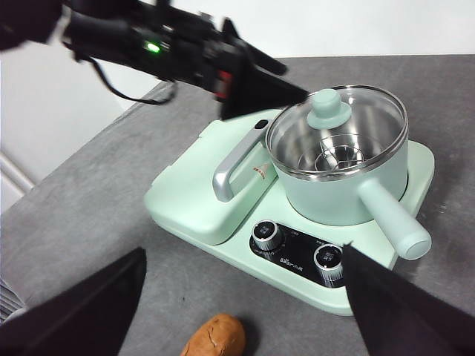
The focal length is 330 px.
Prompt: how much to move the arm left or right and up or down so it lines up with the potato at (216, 337)
Response: 0.03 meters to the left and 0.22 meters down

Prompt: How far forward along the tool axis does the potato at (216, 337) sit relative to the gripper's fingertips?
Response: approx. 0.17 meters

